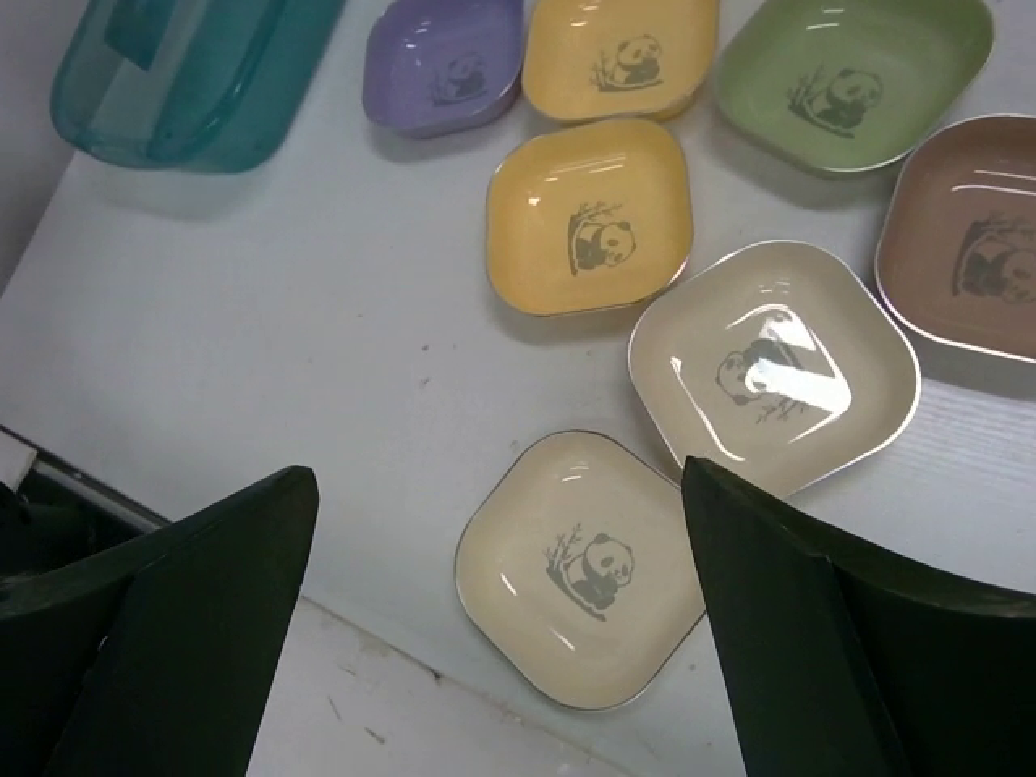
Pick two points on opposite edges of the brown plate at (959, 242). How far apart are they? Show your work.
Real size ~ 13.1 cm
Opposite edges: (955, 125), (955, 345)
Apparent size = 345 - 125 = 220 px
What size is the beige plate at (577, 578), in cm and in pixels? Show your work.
Real size ~ 15.0 cm
Opposite edges: (489, 496), (677, 644)
Apparent size = sqrt((677 - 489)**2 + (644 - 496)**2) = 239 px
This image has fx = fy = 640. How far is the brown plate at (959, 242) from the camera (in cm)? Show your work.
Distance from the camera = focal length * real size / apparent size = 640 * 13.1 / 220 = 38.1 cm
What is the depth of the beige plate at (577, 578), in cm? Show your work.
Distance from the camera = focal length * real size / apparent size = 640 * 15.0 / 239 = 40.2 cm
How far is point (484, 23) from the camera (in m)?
0.55
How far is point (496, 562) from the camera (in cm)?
42.8
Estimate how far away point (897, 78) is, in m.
0.42
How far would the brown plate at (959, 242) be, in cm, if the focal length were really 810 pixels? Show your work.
Distance from the camera = focal length * real size / apparent size = 810 * 13.1 / 220 = 48.2 cm
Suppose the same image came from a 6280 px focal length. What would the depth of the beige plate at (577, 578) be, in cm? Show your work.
Distance from the camera = focal length * real size / apparent size = 6280 * 15.0 / 239 = 394.1 cm
